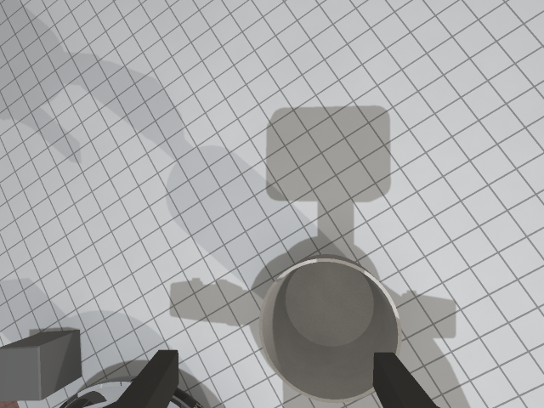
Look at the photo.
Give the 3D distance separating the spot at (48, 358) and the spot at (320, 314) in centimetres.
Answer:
17.7 centimetres.
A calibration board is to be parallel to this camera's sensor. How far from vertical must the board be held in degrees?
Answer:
78 degrees.
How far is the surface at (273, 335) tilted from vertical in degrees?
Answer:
1 degree.
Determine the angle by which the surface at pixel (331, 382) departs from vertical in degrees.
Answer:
1 degree.
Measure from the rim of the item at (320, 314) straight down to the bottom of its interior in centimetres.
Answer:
5.1 centimetres.
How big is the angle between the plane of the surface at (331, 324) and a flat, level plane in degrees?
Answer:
0 degrees.
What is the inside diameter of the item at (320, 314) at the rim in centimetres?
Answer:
5.8 centimetres.
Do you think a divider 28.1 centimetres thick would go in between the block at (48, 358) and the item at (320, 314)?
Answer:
No.
